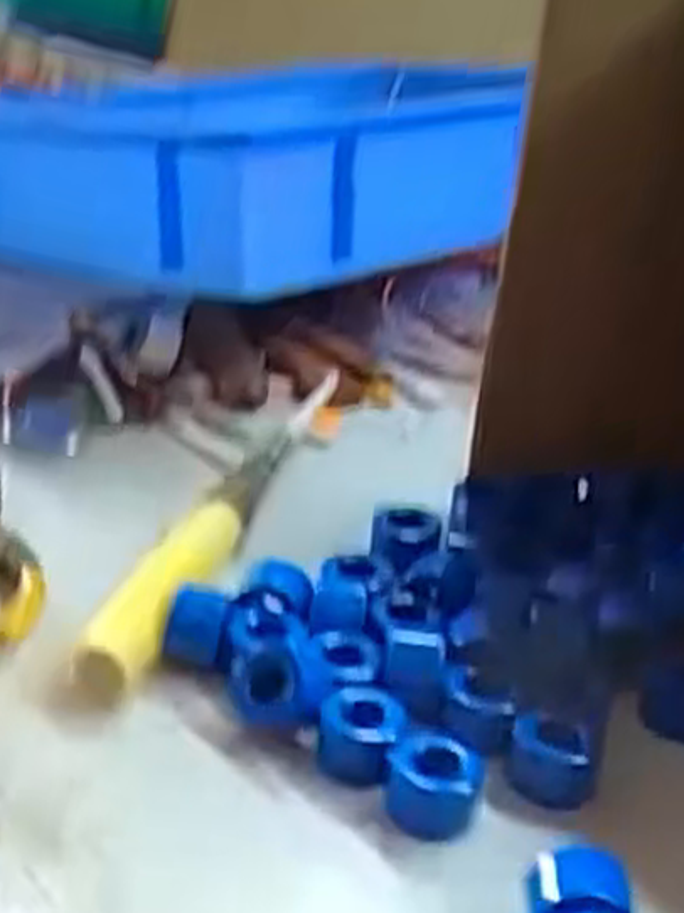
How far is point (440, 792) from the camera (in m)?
0.377
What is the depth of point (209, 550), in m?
0.497
